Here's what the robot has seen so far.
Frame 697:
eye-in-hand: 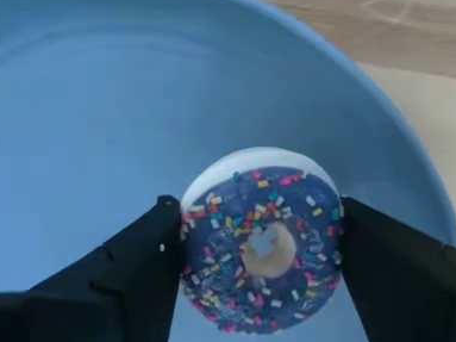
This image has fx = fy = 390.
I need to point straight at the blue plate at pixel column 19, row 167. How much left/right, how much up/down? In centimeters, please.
left by 8.0cm, up by 0.2cm
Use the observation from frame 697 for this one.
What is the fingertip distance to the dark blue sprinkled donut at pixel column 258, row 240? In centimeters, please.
1.9cm
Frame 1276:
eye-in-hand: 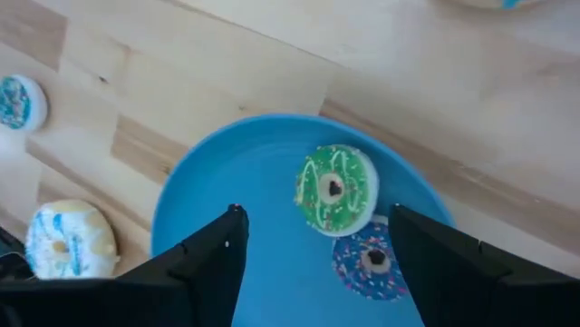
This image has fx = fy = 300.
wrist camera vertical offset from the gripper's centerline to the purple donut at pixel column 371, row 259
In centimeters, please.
down by 5.3cm
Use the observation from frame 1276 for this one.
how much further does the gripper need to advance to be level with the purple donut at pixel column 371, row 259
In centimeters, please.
4.2cm
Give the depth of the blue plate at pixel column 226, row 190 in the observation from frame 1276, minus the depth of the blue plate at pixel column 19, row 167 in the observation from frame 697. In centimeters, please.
7.0cm
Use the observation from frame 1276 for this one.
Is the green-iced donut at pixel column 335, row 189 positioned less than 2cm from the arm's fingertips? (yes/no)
no
